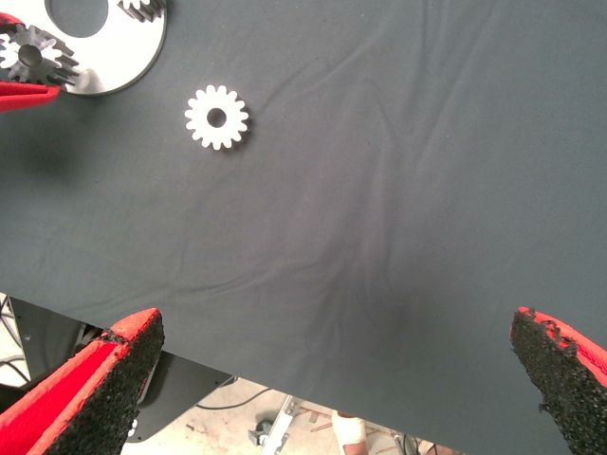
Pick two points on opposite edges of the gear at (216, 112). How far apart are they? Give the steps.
True size ≈ 5.0 cm
Opposite edges: (216, 89), (216, 149)
Size in the image = 149 − 89 = 60 px
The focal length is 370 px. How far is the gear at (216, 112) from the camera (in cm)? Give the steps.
Distance from the camera = focal length × true size / size in the image = 370 × 5.0 / 60 = 30.8 cm
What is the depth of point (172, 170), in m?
0.335
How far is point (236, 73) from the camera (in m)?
0.323
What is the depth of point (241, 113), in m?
0.311
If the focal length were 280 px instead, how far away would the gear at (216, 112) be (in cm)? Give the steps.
Distance from the camera = focal length × true size / size in the image = 280 × 5.0 / 60 = 23.3 cm
